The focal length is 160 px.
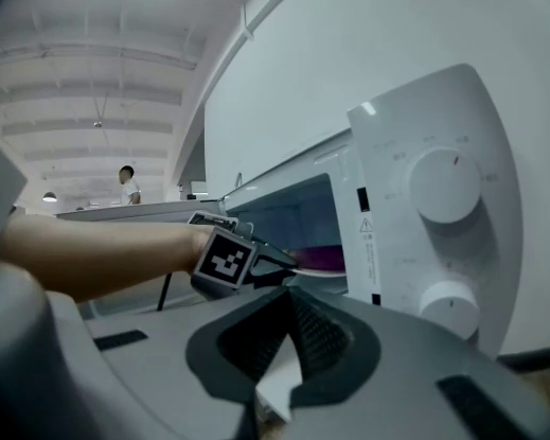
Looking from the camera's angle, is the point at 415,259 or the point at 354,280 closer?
the point at 415,259

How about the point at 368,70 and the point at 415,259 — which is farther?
the point at 368,70

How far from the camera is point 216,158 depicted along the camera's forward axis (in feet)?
4.37

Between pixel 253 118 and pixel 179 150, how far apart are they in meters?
2.51

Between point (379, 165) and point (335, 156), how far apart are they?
0.05m

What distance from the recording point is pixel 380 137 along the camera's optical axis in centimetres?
8.9

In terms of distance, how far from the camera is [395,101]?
0.239 feet

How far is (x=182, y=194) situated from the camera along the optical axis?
15.687ft

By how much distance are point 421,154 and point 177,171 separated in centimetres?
446.9

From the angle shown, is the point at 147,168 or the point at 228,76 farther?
the point at 147,168

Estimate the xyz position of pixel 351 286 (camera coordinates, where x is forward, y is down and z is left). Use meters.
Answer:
(0.149, 0.070, -0.077)

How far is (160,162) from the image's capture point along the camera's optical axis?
4.99 meters

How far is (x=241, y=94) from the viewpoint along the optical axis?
939 millimetres

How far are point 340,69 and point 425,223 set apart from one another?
648 millimetres

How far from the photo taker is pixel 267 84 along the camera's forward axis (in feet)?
2.34

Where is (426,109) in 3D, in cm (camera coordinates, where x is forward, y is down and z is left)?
(5.9, -6.7, -9.2)

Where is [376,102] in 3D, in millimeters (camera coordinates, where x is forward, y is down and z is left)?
(84, -84, -72)

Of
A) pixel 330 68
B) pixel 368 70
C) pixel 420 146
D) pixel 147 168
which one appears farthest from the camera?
pixel 147 168

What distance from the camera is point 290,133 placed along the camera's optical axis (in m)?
0.63

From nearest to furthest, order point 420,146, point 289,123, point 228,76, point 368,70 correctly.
point 420,146 < point 368,70 < point 289,123 < point 228,76

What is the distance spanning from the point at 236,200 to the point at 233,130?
3.207 feet

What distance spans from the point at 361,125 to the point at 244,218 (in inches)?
13.29

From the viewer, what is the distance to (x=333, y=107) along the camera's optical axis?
0.46 metres
